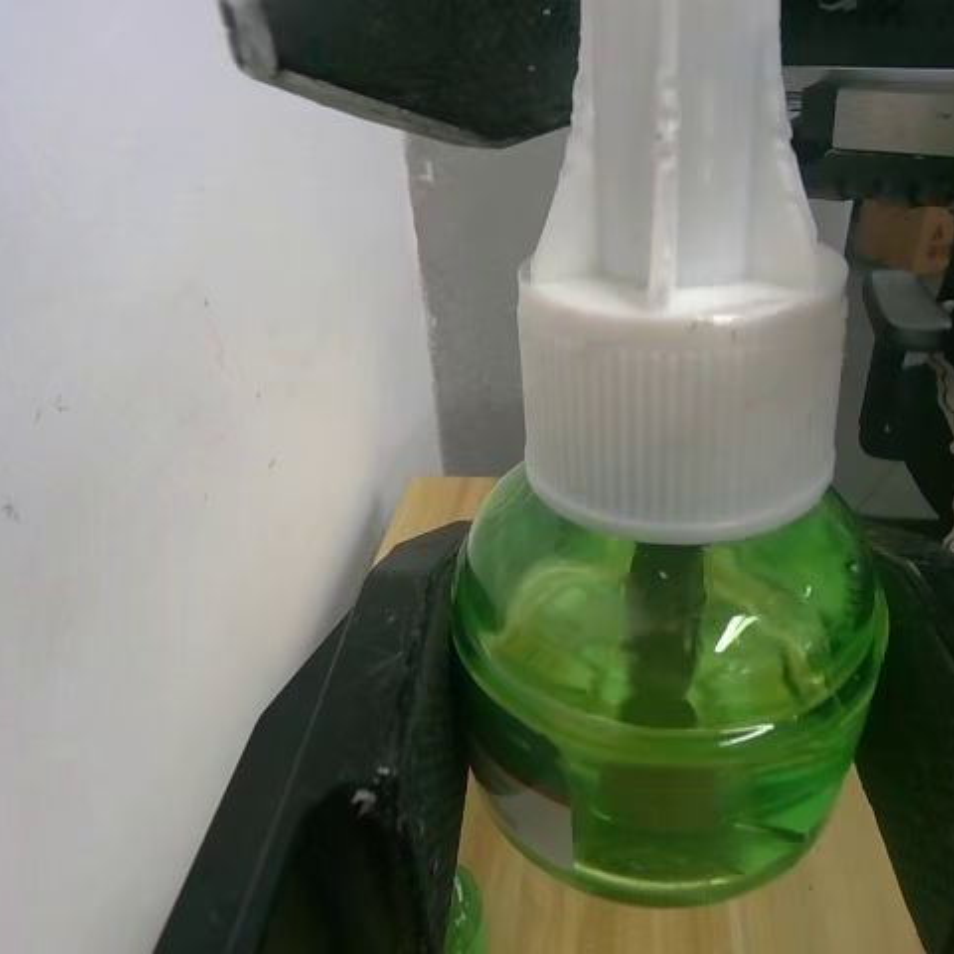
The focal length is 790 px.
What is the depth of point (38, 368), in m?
0.26
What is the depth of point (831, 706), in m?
0.07
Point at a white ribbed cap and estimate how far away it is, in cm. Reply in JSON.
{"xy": [686, 299], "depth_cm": 5.5}
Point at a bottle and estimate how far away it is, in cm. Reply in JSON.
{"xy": [633, 744], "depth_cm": 6.3}
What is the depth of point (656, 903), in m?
0.07
